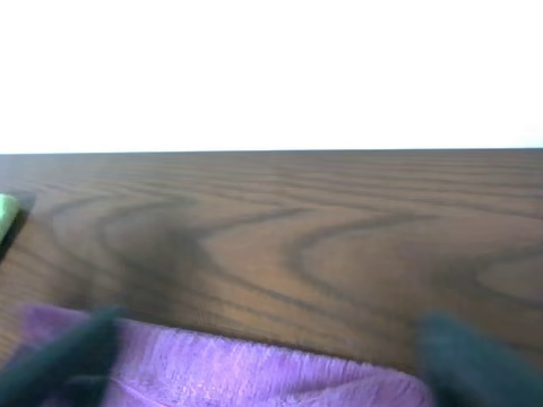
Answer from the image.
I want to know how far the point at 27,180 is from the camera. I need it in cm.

The point at 27,180 sits about 46.0 centimetres away.

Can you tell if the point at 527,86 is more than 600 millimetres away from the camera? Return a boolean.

False

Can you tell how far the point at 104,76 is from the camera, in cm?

Roughly 39.0 centimetres from the viewpoint.

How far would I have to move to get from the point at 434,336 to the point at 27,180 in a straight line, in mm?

Roughly 513 millimetres.

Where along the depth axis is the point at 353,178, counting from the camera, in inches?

Depth: 11.5 inches.

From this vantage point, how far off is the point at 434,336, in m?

Somewhere near 0.091 metres.

